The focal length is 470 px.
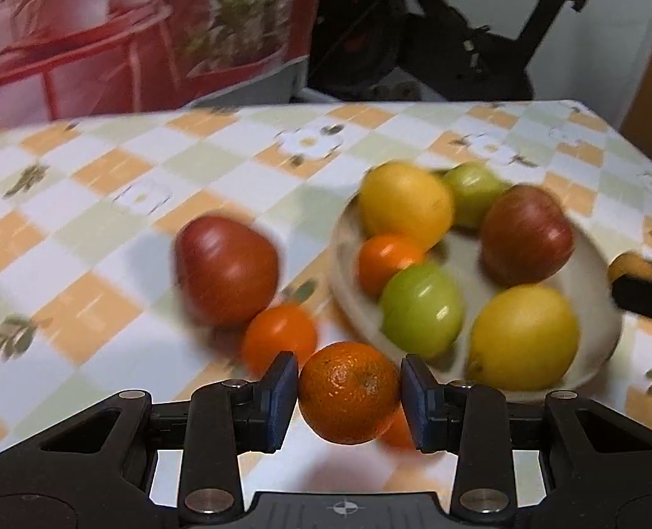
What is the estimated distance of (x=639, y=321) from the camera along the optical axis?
28.3 cm

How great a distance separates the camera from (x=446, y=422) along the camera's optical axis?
10.3cm

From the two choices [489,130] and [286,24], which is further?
[286,24]

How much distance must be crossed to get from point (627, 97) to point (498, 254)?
4.224ft

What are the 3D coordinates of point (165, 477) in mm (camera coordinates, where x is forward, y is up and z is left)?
(190, -98, 74)

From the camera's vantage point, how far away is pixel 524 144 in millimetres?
448

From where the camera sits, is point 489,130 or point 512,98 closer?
point 489,130

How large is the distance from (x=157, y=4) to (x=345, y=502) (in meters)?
0.972

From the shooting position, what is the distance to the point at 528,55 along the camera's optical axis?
1.027m

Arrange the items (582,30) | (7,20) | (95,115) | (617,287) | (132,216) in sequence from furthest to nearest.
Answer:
(582,30), (95,115), (7,20), (132,216), (617,287)

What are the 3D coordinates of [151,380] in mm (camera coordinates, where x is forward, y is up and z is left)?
(230, -61, 92)

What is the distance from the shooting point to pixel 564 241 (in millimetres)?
258

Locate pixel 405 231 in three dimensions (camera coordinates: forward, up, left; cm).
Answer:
(27.7, 2.0, -4.8)

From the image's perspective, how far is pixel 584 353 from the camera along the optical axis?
0.811ft

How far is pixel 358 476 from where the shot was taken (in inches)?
8.06

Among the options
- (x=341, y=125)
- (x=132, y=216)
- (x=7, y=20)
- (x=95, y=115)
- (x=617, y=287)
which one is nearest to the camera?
(x=617, y=287)

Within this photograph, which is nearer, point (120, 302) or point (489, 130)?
point (120, 302)

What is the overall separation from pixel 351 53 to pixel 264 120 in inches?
39.85

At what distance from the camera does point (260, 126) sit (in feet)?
1.384

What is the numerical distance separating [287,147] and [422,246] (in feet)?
0.577

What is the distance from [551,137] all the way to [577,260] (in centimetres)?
22.8

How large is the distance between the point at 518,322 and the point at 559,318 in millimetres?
23

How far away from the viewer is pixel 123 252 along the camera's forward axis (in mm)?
292
